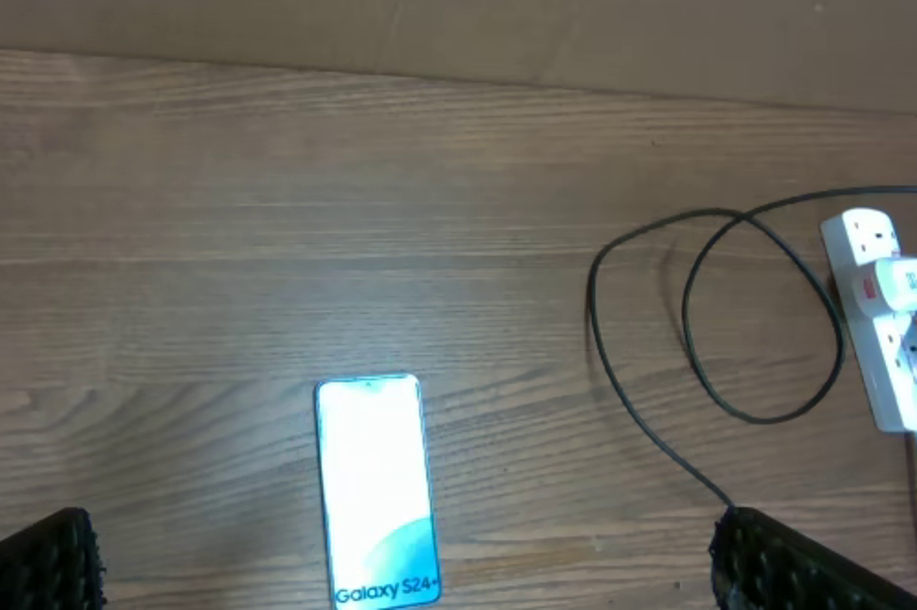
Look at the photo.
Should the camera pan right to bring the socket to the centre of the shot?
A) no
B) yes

B

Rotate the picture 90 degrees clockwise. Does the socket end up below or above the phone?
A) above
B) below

B

